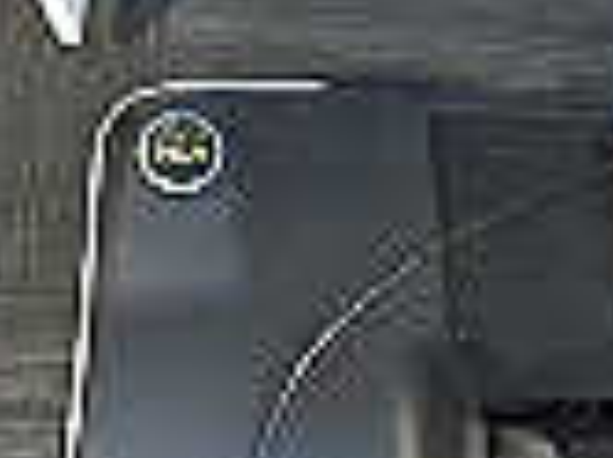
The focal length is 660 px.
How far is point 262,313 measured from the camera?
423 mm

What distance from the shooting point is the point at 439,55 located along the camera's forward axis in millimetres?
803

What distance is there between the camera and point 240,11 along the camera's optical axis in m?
0.779

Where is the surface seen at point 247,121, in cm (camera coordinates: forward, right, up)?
(46.4, -3.9, 7.3)

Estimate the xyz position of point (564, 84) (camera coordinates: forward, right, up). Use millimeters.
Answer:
(820, 332, 186)

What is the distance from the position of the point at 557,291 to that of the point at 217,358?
0.257 metres

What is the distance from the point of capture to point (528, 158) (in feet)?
1.760

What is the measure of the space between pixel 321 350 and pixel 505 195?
0.206m

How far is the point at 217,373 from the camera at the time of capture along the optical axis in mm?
408

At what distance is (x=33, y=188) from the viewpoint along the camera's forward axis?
713 mm

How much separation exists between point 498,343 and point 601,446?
123 millimetres

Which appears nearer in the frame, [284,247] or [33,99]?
[284,247]

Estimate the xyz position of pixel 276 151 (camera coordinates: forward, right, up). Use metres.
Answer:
(0.461, -0.019, 0.053)

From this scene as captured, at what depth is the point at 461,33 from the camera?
2.664ft

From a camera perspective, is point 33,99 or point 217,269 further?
point 33,99

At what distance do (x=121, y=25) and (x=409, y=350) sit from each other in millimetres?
521

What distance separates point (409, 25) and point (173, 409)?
57.6 centimetres

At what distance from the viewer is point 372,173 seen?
466 millimetres

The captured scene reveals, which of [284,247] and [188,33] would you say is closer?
[284,247]

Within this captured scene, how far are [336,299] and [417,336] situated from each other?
2.30 inches

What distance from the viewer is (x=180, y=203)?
438 mm
